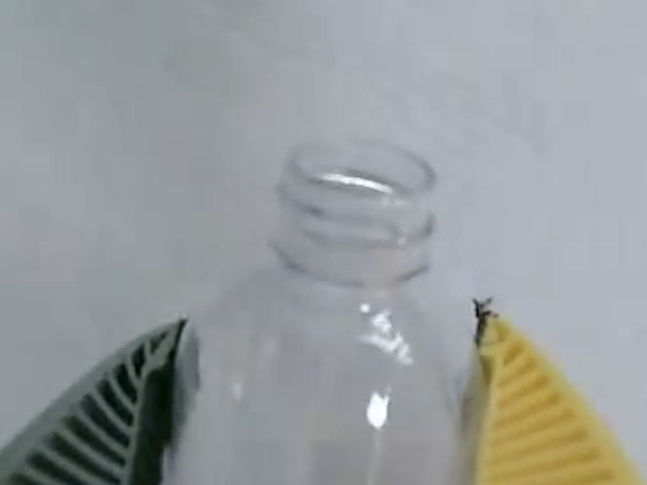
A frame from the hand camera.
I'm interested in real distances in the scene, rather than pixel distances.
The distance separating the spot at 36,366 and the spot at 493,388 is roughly 0.193 meters.
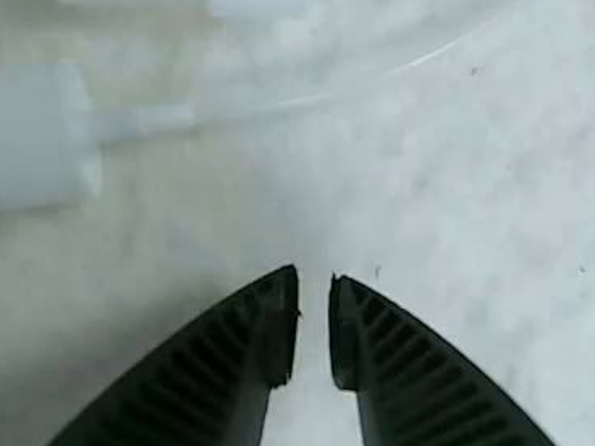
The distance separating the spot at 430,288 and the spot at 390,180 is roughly 0.025 meters.
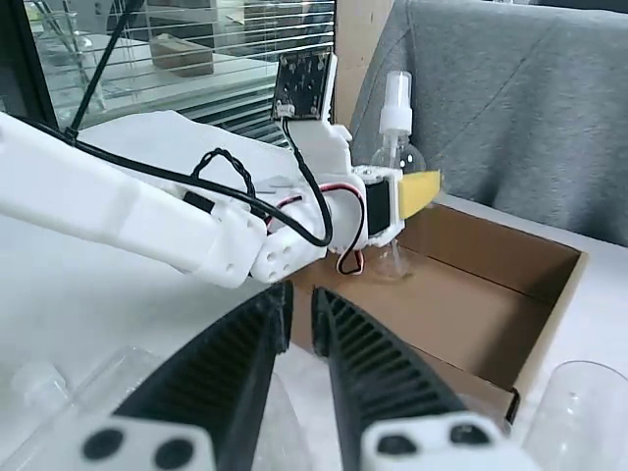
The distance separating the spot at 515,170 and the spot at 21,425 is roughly 0.448 meters.
